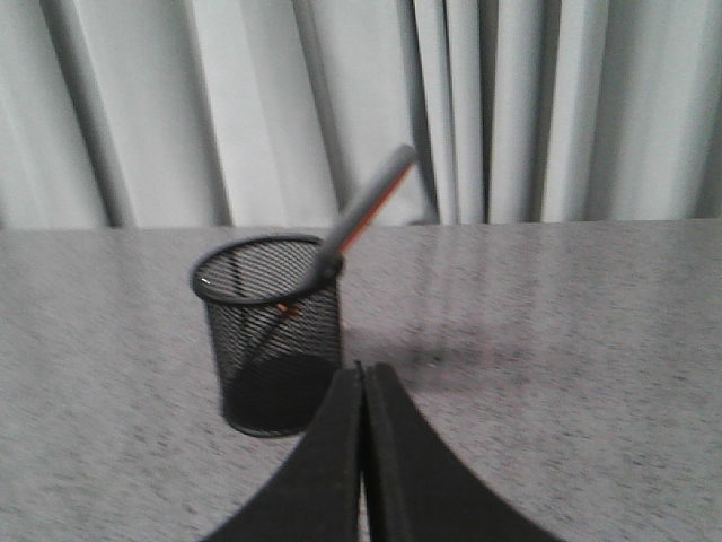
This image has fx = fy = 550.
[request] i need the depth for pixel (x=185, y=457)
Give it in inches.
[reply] 12.5 inches.
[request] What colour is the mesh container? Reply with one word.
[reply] Black
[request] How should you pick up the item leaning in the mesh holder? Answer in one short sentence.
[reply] Grip its raised end and pull it up along its slant so the holder doesn't tip.
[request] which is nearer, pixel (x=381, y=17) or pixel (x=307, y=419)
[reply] Pixel (x=307, y=419).
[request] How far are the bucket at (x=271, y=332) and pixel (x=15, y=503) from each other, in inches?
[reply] 6.4 inches.
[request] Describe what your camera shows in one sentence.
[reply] A black mesh holder with a long object leaning in it stands on a speckled grey surface, with pale, curtain-like folds behind it and a dark pointed shape in the foreground.
